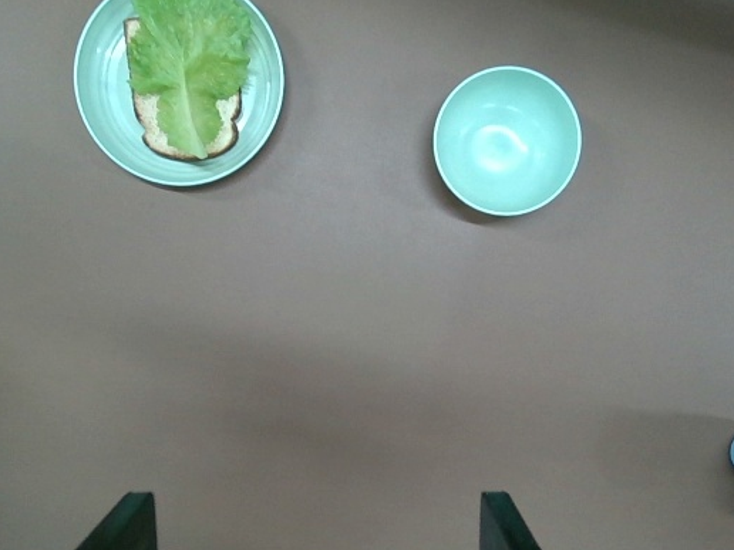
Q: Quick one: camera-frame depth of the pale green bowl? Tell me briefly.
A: It's about 544 mm away.
